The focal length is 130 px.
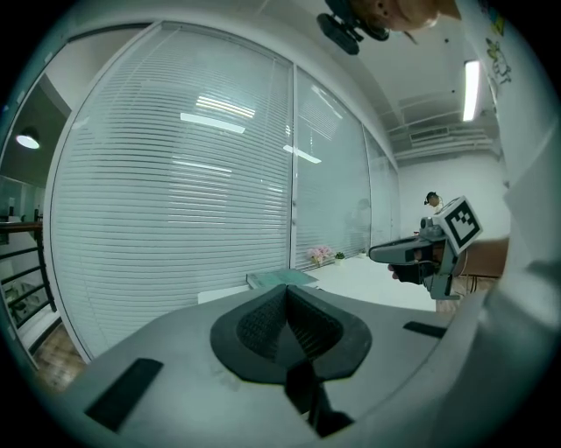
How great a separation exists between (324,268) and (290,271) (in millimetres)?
271

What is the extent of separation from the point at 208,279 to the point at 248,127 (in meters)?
0.675

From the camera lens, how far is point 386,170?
1.724 metres

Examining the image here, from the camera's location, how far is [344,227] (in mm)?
930

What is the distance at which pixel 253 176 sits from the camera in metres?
0.547

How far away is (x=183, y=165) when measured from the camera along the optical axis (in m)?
0.390

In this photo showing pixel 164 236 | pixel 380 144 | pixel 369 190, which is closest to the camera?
pixel 164 236

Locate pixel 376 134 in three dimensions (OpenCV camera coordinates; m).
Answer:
(1.519, -1.427, 1.599)

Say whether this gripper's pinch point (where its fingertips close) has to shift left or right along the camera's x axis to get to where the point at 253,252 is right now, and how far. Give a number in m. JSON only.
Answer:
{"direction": "left", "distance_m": 0.124}

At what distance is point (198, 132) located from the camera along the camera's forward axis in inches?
16.08

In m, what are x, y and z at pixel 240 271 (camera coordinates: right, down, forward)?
(-0.166, 0.199, 0.512)

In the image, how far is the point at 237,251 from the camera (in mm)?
509

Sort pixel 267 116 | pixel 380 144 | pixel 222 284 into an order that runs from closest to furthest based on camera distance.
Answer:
pixel 222 284, pixel 267 116, pixel 380 144

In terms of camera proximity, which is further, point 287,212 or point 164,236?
point 287,212

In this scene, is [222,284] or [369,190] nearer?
[222,284]

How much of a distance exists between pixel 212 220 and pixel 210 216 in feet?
0.057

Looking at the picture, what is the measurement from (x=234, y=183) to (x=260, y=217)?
0.180m

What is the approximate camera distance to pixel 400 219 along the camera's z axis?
2.303 metres

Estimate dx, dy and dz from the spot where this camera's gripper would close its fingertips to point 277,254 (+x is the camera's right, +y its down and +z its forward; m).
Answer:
(-0.025, 0.093, 0.505)

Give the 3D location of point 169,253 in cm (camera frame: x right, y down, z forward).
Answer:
(-38.0, 10.2, 36.8)

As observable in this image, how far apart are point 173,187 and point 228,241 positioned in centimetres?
28.2

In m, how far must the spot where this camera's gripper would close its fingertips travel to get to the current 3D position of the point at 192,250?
0.444

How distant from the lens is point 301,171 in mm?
691

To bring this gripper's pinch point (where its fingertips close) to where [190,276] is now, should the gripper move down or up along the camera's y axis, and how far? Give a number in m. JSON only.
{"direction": "down", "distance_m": 0.137}

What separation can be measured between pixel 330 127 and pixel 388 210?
1.600 m

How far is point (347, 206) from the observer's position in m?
0.952

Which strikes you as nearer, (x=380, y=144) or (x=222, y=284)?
(x=222, y=284)
